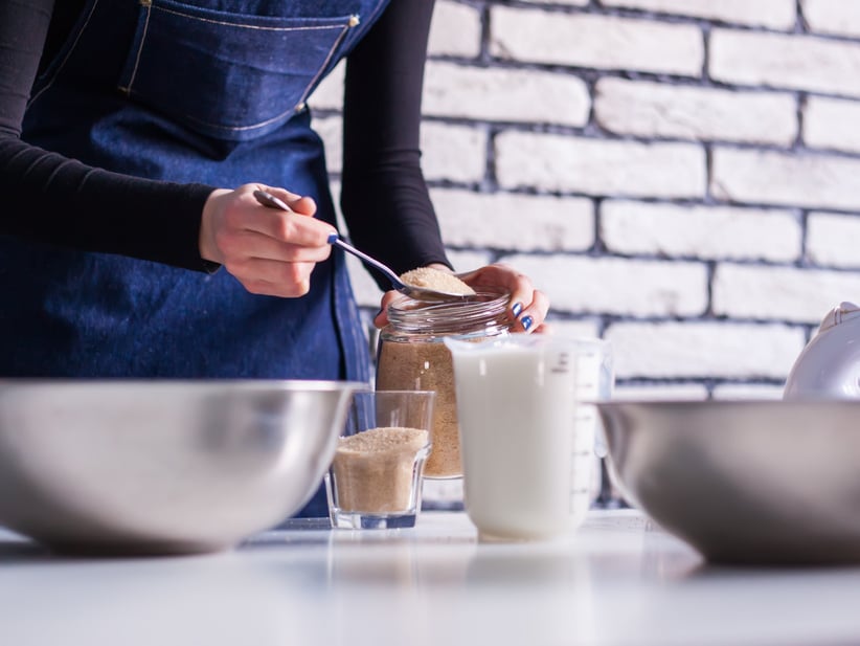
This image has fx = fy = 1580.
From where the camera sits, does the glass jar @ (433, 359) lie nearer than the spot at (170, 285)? Yes.
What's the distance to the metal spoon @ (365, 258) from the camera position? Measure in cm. ~119.8 cm.
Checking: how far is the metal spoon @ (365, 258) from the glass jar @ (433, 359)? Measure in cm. ~9.4 cm.
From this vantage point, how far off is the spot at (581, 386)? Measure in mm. ~971 mm.
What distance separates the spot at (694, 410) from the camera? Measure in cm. ~83.9 cm.
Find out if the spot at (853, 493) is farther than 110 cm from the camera No.
